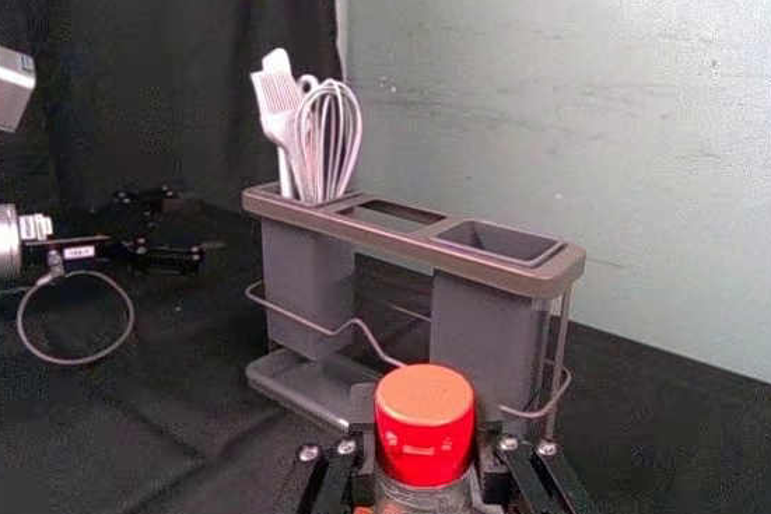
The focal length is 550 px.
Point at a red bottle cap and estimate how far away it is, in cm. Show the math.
Pixel: (420, 458)
Endpoints: (424, 364), (424, 486)
Span in the image = 486 − 364 = 122 px
True span ≈ 2.7 cm
Distance from the camera = focal length × true span ÷ span in the image = 550 × 2.7 ÷ 122 = 12.2 cm
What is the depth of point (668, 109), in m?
0.718
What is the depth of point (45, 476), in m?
0.351
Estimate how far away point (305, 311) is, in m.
0.395
